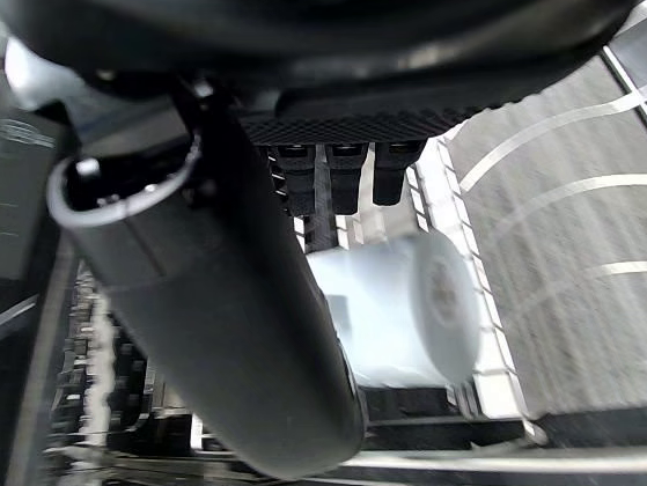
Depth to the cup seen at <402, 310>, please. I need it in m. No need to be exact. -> 0.14 metres
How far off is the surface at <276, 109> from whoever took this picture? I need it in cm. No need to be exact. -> 6 centimetres
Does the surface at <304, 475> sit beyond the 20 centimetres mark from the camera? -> no
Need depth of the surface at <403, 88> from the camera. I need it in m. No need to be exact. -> 0.05 metres
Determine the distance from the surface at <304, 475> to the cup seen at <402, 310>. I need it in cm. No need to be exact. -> 7 centimetres
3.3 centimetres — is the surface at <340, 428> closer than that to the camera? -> no
